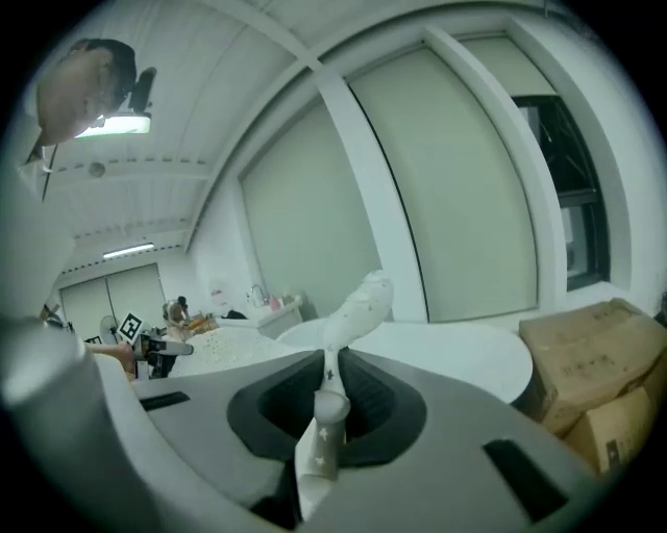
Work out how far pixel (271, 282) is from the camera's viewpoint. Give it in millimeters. About 1875 millimeters.
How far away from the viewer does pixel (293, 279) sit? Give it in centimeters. Depth: 164.8 centimeters.
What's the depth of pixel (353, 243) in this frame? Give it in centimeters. Maybe 121.7 centimeters.
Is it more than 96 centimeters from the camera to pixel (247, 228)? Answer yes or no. yes
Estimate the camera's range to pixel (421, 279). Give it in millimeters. It's about 942 millimeters away.
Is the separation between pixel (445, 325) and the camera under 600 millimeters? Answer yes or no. no
